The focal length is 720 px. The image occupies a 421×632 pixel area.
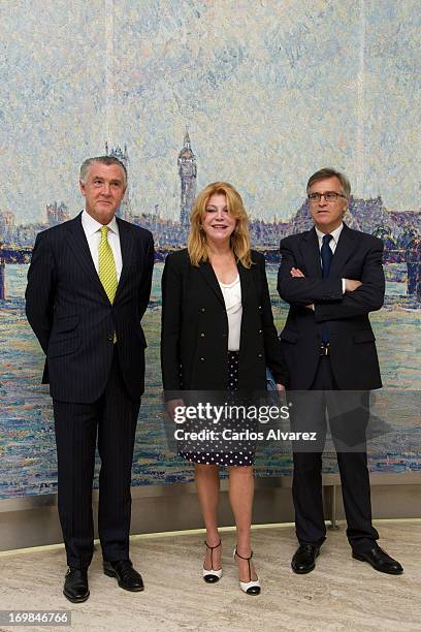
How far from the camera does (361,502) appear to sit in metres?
3.37

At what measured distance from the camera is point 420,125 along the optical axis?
13.1 ft

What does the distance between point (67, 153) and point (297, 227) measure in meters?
1.28

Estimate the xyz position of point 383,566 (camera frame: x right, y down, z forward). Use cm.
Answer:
(79, 114, 329)

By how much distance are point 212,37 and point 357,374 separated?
6.28 feet

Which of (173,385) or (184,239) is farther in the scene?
(184,239)

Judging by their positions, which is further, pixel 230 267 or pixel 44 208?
pixel 44 208

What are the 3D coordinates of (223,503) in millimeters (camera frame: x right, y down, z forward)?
(70, 1010, 3902)

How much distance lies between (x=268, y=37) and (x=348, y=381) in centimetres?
190

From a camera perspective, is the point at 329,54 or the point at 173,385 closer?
the point at 173,385

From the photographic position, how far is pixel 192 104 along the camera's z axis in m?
3.79

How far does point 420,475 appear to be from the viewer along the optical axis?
4016 millimetres

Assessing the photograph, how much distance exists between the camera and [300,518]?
3.42m

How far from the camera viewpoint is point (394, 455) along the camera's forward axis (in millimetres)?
4102

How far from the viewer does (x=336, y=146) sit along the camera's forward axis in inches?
155

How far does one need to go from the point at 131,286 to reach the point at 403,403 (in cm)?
186

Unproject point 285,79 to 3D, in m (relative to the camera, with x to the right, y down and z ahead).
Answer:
(0.40, -1.27, 3.87)

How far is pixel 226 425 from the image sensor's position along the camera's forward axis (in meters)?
3.04

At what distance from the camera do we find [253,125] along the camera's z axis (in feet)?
12.7

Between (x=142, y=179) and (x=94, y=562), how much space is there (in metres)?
1.92

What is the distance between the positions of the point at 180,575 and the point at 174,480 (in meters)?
0.69
